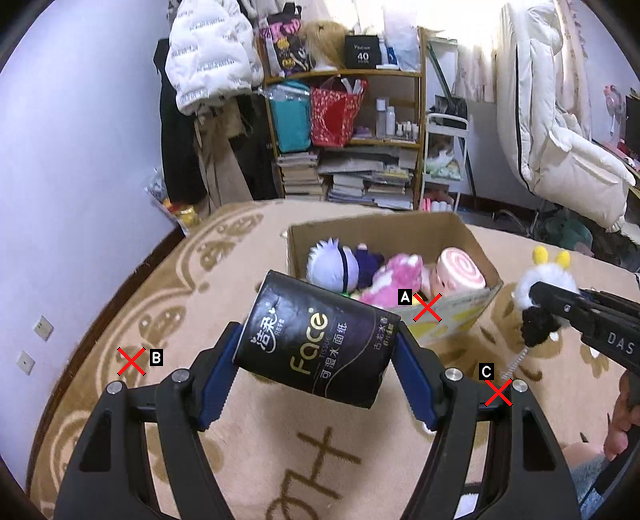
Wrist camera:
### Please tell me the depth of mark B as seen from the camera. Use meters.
0.298 m.

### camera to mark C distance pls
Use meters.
0.062 m.

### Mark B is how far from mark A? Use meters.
0.441 m.

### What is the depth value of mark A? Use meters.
0.225 m.

